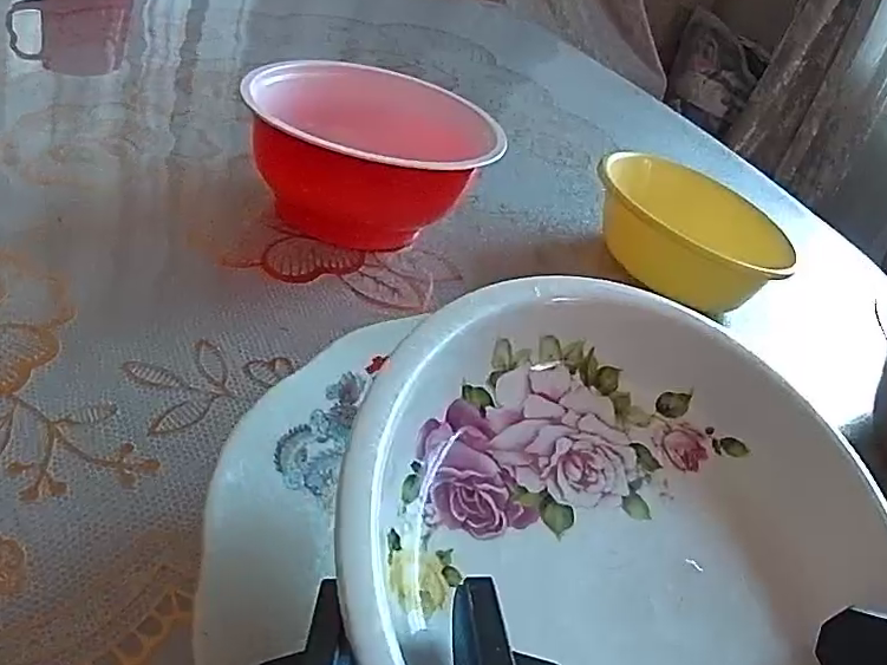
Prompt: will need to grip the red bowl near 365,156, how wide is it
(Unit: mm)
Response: 85 mm

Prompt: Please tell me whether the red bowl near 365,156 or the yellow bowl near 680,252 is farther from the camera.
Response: The yellow bowl

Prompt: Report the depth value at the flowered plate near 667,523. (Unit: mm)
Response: 165 mm

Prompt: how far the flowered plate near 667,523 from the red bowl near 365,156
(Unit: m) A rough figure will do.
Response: 0.16 m

